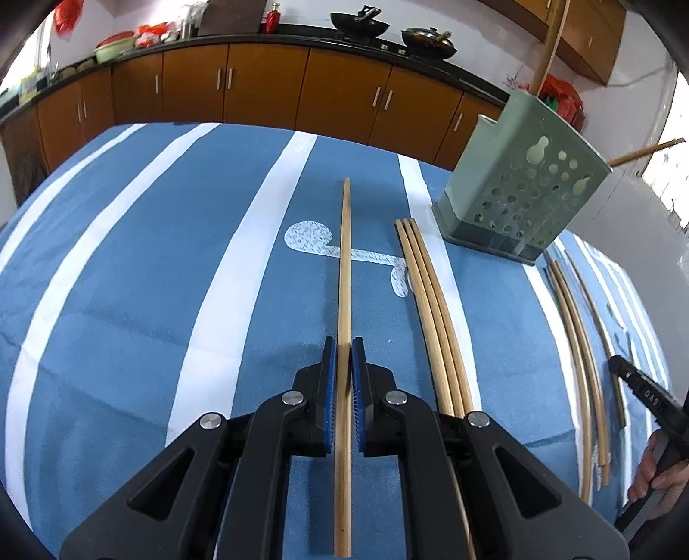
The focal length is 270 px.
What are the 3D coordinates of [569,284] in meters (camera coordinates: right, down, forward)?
(0.277, 0.006, 0.240)

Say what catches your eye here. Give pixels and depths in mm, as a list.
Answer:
- green perforated holder [516,194]: 172 mm
- single bamboo chopstick [344,258]: 164 mm

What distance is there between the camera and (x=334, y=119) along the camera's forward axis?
3.658ft

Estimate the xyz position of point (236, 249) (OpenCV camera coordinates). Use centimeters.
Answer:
(-6.7, -1.9, 15.5)

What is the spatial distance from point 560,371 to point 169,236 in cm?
31.0

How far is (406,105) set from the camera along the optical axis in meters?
1.05

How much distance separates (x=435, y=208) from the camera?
0.784 ft

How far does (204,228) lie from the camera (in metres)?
0.16

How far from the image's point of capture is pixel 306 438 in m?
0.06

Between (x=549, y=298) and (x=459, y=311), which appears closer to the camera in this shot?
(x=459, y=311)

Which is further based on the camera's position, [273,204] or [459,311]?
[273,204]

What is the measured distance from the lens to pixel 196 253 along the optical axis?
0.15m

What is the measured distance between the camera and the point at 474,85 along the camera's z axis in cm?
130.3

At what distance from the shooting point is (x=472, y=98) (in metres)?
0.98

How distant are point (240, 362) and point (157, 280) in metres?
0.07

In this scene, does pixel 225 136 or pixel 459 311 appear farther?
pixel 225 136

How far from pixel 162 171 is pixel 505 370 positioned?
0.32m

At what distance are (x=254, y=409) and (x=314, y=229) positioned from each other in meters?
0.12
